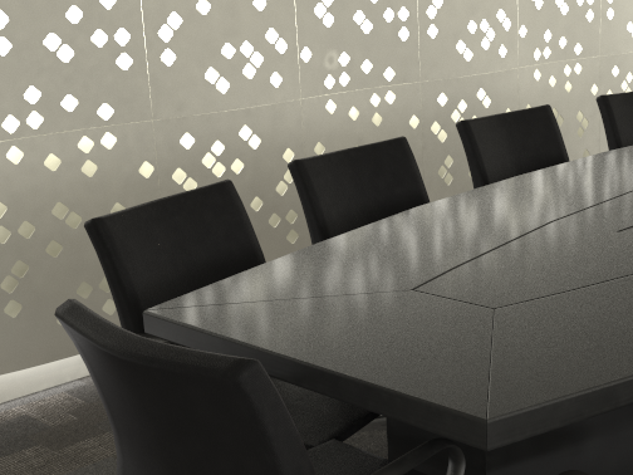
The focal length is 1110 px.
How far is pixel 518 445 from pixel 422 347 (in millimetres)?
307

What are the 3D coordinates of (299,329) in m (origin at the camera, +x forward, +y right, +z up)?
(1.69, -0.03, -0.14)

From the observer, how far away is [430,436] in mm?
1824

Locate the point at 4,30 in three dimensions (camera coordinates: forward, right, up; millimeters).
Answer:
(3117, -838, 557)

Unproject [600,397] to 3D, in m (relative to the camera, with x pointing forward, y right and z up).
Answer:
(1.39, 0.36, -0.20)

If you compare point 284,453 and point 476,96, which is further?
point 476,96

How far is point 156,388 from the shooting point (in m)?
1.39

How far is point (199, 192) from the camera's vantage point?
2.34m

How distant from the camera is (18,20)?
3.14 m

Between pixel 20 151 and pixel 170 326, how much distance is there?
1.63 metres

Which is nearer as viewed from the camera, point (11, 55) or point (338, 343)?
point (338, 343)

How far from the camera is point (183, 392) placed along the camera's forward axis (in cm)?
135

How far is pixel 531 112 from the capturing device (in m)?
3.35

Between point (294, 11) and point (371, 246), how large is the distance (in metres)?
1.78

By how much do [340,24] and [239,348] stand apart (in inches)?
96.2

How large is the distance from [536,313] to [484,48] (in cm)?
299

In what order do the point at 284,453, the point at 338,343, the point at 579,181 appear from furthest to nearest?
the point at 579,181
the point at 338,343
the point at 284,453

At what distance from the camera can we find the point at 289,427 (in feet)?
4.34

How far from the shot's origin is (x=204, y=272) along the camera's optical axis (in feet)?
7.52

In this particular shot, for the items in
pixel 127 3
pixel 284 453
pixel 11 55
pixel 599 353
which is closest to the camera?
pixel 284 453

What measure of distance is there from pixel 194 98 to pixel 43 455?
1206 millimetres

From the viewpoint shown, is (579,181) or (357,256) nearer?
(357,256)

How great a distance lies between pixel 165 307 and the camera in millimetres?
1857
